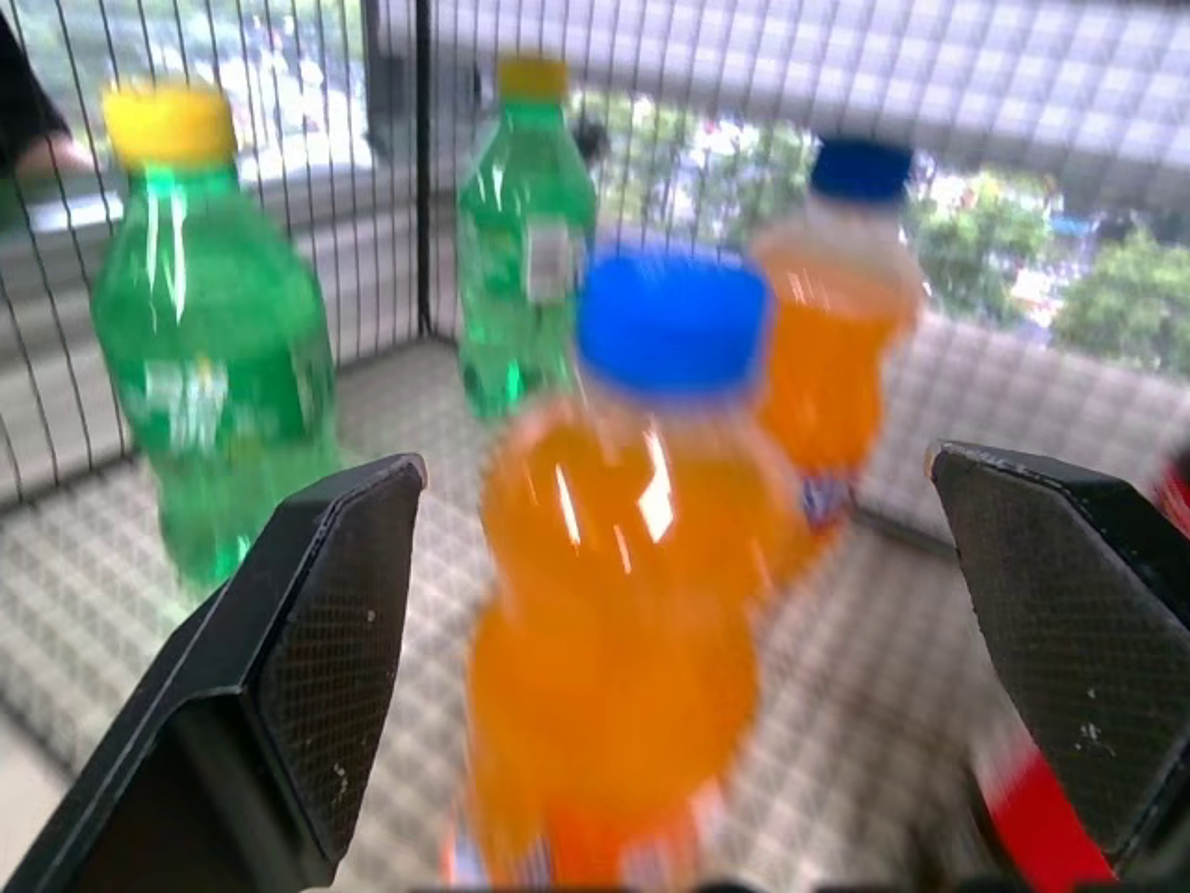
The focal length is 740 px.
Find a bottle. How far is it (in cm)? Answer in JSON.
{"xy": [209, 315], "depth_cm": 20.0}
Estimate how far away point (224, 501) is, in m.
0.226
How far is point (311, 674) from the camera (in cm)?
6.7
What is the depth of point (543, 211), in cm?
30.4
